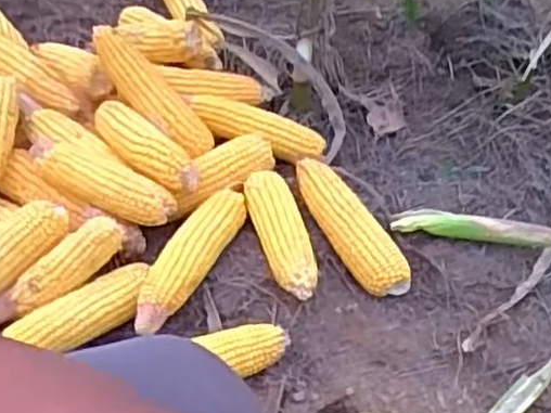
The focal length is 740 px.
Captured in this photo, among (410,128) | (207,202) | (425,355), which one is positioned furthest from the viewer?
(410,128)

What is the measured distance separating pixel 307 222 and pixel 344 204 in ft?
0.182

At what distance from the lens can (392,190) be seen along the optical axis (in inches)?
38.12

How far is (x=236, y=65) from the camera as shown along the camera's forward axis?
110.9 centimetres

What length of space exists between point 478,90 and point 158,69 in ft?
1.563

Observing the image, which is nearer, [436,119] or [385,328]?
[385,328]

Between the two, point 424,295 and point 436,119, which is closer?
point 424,295

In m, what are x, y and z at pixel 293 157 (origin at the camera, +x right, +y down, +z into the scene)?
(0.025, -0.064, 0.986)

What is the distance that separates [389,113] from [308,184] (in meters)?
0.237

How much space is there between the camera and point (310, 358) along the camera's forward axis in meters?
0.844

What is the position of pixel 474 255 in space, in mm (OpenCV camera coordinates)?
(244, 60, 886)

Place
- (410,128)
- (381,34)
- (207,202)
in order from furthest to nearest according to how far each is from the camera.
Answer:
(381,34), (410,128), (207,202)

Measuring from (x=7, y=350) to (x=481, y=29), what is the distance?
999 millimetres

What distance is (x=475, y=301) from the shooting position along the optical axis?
2.810 feet

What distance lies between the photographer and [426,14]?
1174mm

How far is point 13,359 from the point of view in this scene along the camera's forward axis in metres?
0.282

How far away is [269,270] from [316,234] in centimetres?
8.5

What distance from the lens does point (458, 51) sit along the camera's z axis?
1.131 m

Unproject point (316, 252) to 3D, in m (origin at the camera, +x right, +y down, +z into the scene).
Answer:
(0.051, 0.056, 0.906)

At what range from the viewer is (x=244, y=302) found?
2.860 feet

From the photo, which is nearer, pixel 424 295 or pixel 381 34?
pixel 424 295

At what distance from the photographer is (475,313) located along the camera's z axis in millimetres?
847

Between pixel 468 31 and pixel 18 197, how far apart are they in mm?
692
